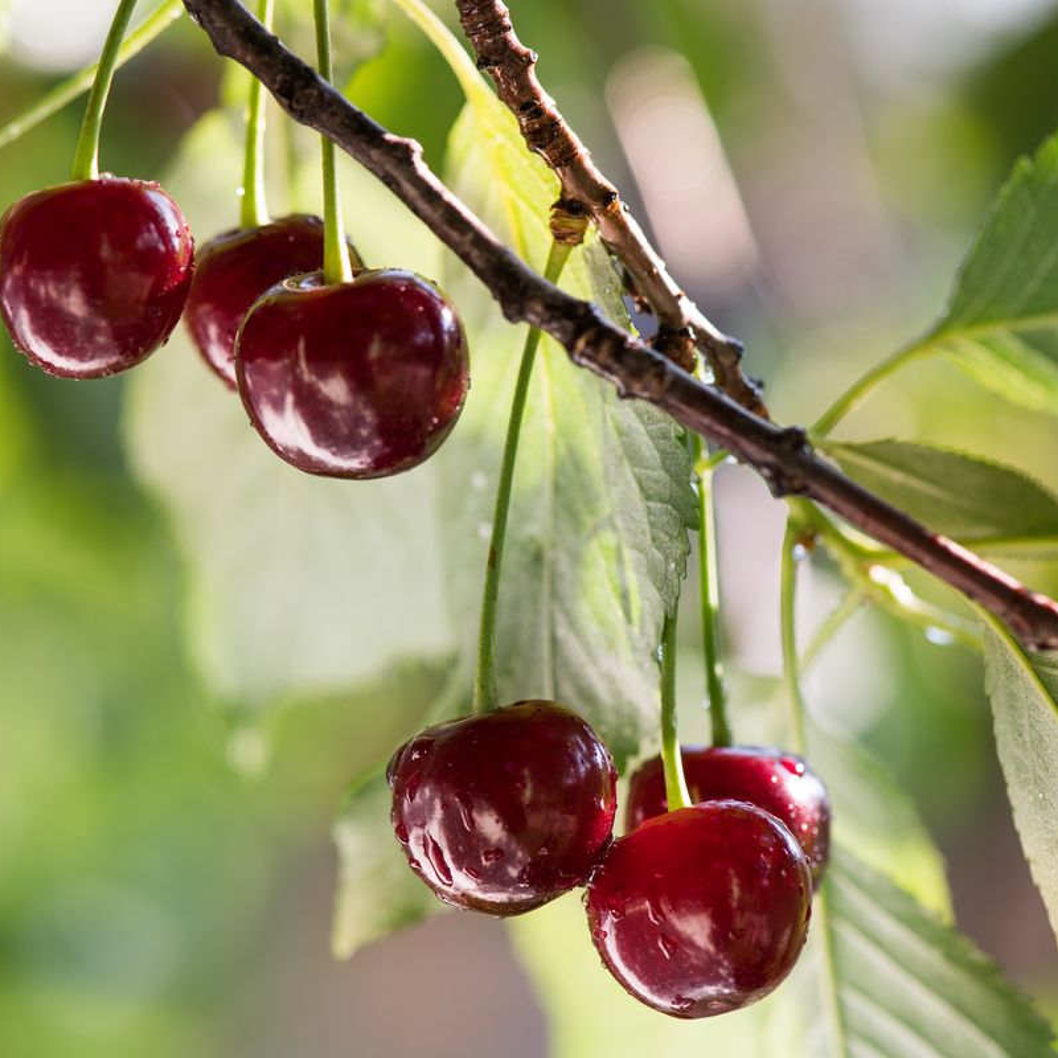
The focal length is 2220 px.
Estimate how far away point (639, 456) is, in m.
0.209
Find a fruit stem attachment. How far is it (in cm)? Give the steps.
Position in the image: (508, 460)
Opposite edges: (475, 708), (561, 204)
Apparent span = sqrt((561 - 475)^2 + (708 - 204)^2) = 511 px
Actual span ≈ 4.7 cm
Depth = focal length * actual span / apparent span = 2220 * 4.7 / 511 = 20.4 cm
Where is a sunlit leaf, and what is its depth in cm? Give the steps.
Position in the image: (561, 478)
Opposite edges: (493, 102), (618, 754)
Apparent span = sqrt((618 - 493)^2 + (754 - 102)^2) = 664 px
Actual span ≈ 6.8 cm
Depth = focal length * actual span / apparent span = 2220 * 6.8 / 664 = 22.7 cm
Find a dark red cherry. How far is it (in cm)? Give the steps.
Position in the image: (353, 372)
Opposite edges: (238, 373), (468, 370)
Apparent span = sqrt((468 - 238)^2 + (373 - 370)^2) = 230 px
Actual span ≈ 2.0 cm
Depth = focal length * actual span / apparent span = 2220 * 2.0 / 230 = 19.3 cm
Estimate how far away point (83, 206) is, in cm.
20.2
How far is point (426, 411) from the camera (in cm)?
19.1
